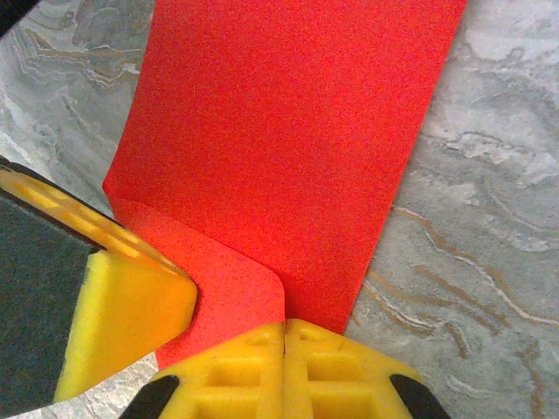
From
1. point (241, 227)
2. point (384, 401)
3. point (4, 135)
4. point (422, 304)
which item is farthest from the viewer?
point (4, 135)

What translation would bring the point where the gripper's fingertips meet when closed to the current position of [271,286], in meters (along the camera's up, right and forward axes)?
(0.013, -0.004, 0.004)

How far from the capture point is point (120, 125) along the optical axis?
0.126 meters

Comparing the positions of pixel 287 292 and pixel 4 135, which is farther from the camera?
pixel 4 135

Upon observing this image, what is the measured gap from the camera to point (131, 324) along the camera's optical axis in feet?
0.280

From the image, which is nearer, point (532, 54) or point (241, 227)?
point (532, 54)

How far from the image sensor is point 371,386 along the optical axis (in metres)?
0.060

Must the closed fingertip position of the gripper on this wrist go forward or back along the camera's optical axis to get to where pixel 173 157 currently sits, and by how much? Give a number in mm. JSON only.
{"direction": "forward", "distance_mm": 22}

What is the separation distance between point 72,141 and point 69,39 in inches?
1.68

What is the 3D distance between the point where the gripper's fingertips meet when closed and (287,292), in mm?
12

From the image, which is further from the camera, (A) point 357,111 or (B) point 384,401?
(A) point 357,111

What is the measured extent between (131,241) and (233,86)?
0.187 feet

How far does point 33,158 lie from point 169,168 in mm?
79

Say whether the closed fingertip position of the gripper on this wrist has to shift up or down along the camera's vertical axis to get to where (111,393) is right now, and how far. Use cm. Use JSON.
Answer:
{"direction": "down", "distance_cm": 3.4}

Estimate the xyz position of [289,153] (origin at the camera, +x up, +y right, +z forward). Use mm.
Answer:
(16, 3, 97)

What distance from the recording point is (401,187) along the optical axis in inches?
3.33

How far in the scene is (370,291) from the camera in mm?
87

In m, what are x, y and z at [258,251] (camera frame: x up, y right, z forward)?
(-0.012, -0.007, 0.101)

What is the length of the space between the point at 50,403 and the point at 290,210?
72 millimetres

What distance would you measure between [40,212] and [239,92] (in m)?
0.062

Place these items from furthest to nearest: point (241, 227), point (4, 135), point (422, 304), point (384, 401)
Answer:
1. point (4, 135)
2. point (241, 227)
3. point (422, 304)
4. point (384, 401)

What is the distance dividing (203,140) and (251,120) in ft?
0.060

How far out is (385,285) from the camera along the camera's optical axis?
8.6cm

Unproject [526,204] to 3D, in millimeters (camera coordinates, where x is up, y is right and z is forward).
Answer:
(1, 54, 74)

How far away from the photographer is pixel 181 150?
4.47 inches

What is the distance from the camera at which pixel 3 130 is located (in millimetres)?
159

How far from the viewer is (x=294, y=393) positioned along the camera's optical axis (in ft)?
0.193
